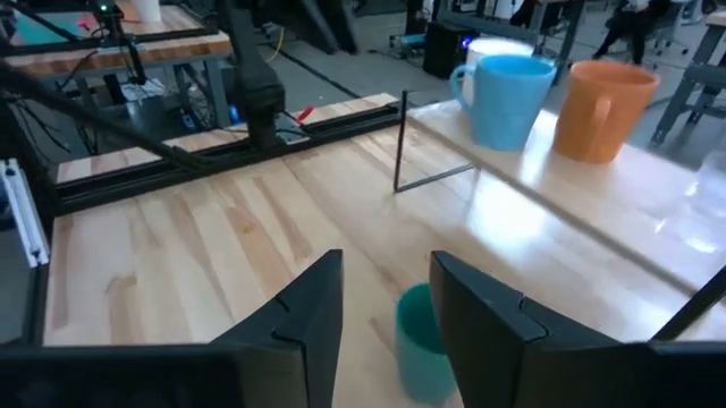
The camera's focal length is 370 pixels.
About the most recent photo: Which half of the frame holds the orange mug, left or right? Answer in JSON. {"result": "right"}
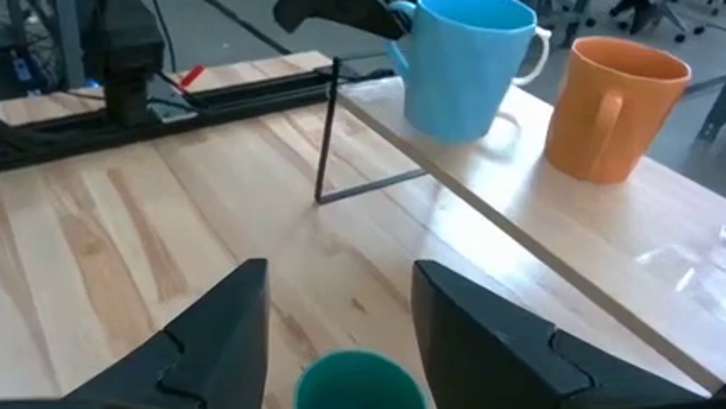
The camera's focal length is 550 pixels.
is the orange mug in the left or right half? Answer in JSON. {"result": "right"}
